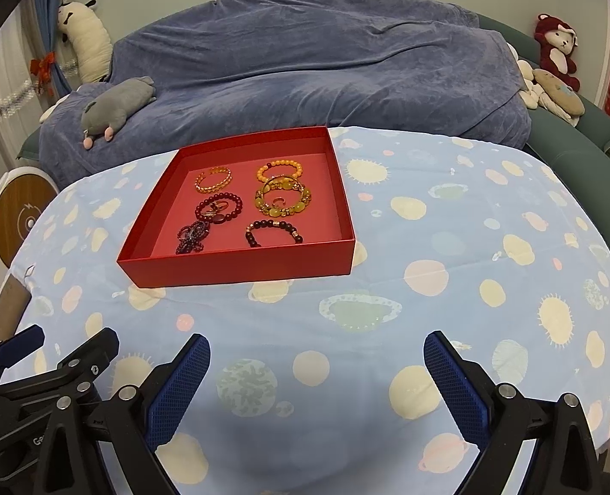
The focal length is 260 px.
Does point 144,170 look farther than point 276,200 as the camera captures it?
Yes

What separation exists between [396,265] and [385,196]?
0.112 m

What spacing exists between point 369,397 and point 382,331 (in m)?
0.059

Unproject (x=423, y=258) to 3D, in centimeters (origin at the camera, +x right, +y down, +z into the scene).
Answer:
(12.4, 1.1, 26.2)

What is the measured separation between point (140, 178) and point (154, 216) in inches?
7.99

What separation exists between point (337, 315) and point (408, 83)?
0.977 metres

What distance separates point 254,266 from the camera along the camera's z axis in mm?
239

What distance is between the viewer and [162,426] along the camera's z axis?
62mm

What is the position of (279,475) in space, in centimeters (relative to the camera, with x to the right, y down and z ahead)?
(-2.1, 16.6, 14.1)

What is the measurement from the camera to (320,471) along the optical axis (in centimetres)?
14.2

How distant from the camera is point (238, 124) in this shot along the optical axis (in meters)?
0.818

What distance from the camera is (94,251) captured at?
310mm

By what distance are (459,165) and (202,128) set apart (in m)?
0.807

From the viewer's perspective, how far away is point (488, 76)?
2.605ft

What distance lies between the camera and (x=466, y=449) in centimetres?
13.3

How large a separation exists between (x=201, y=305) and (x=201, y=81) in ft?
4.124

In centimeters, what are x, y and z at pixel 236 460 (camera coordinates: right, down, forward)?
(-5.5, 16.1, 15.0)

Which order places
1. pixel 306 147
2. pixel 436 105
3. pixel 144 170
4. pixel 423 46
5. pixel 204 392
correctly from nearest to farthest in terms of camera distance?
pixel 204 392, pixel 306 147, pixel 144 170, pixel 436 105, pixel 423 46

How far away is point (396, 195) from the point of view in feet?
1.086

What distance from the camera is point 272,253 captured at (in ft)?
0.740

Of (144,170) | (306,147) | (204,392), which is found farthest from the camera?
(144,170)

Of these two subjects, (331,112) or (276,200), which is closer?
(276,200)

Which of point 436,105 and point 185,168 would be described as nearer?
point 185,168
